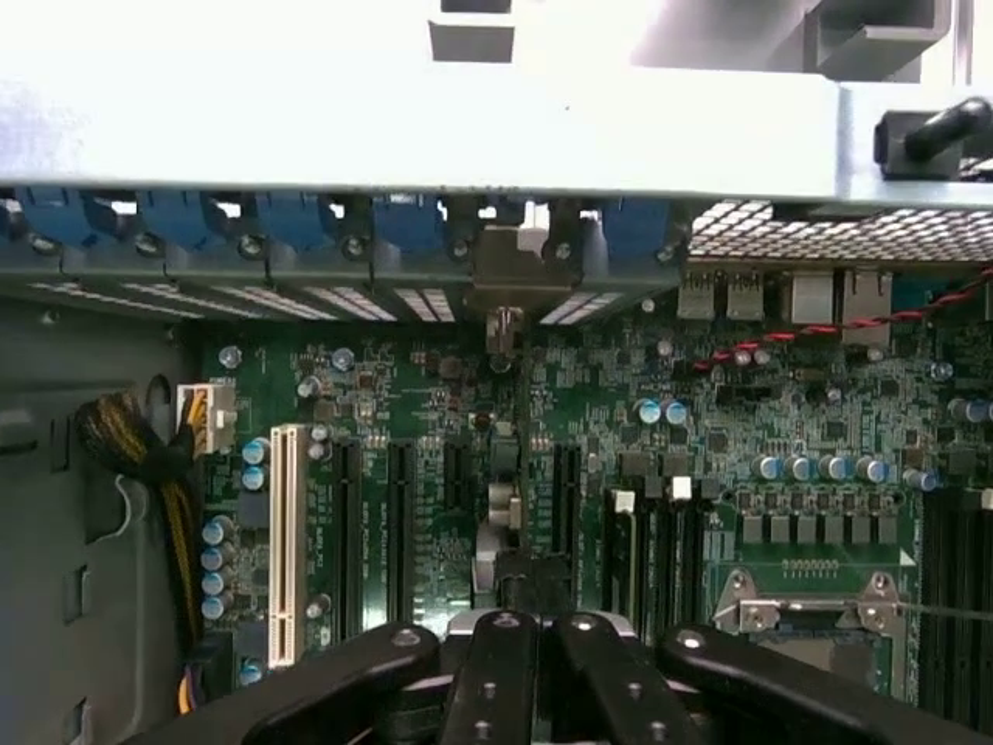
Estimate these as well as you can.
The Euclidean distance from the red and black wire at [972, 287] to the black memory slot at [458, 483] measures 19.0 centimeters.
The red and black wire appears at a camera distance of 20.7 centimeters.
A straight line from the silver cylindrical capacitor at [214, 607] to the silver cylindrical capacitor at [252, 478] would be 4.9 centimeters long.
